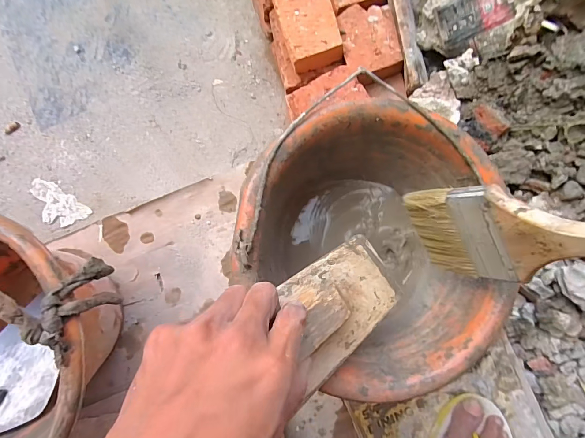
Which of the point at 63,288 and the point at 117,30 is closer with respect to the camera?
the point at 63,288

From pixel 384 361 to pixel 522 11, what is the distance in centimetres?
42.3

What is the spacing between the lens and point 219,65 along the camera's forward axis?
0.632 meters

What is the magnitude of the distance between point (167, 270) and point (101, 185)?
27.9cm

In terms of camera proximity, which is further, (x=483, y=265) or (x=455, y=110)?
(x=455, y=110)

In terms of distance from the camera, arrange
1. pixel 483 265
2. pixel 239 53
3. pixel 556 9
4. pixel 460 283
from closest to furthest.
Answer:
pixel 483 265
pixel 460 283
pixel 556 9
pixel 239 53

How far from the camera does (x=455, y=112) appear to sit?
17.78 inches

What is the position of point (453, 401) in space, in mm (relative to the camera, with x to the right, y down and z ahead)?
(205, 233, 429)

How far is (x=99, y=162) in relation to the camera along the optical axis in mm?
619

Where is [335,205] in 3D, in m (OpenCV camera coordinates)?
(0.054, -0.017, 0.418)

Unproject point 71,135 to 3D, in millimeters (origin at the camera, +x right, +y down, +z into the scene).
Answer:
(-411, -156, 624)

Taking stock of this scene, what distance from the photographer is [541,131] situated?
0.427m

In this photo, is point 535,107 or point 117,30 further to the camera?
point 117,30

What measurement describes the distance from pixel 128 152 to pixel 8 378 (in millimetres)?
391

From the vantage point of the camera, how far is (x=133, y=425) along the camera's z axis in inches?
5.74

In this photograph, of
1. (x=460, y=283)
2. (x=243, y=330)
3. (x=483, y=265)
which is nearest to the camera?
(x=243, y=330)

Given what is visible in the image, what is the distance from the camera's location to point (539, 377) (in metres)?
0.468

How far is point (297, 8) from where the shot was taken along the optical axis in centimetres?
49.3

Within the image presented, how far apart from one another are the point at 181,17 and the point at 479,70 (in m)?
0.541

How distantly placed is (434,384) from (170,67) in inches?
25.65

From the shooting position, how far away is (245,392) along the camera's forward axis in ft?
0.492

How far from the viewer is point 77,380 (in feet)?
0.893

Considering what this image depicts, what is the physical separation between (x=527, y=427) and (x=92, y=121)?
32.62 inches
